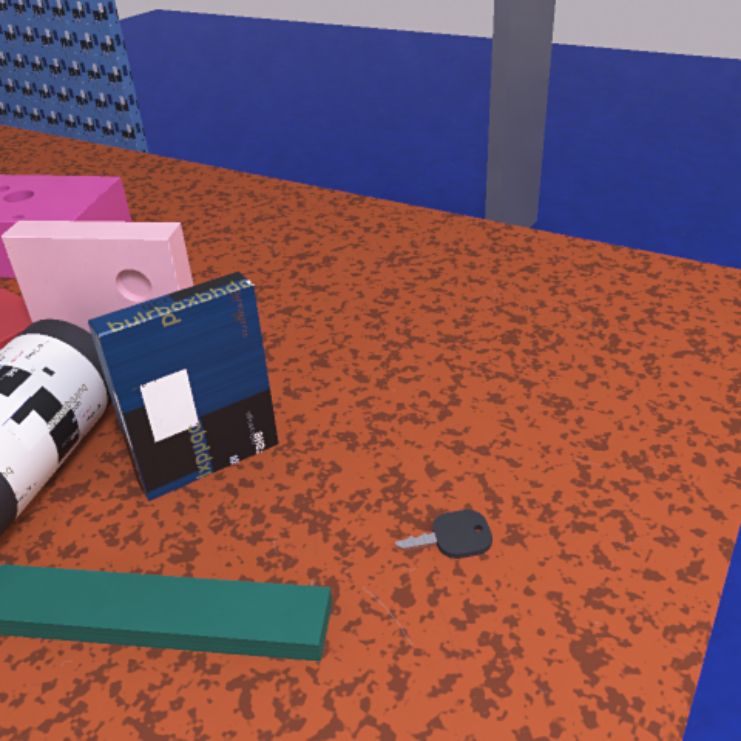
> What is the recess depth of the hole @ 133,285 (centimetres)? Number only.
0.6
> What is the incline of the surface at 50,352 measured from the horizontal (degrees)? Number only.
25
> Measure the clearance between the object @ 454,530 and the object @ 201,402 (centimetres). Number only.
9.4
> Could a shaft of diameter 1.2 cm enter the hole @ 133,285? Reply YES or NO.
YES
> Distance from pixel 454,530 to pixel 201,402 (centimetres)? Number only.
13.3
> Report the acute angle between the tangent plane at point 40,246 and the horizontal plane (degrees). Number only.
89
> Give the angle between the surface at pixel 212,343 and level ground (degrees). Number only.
90
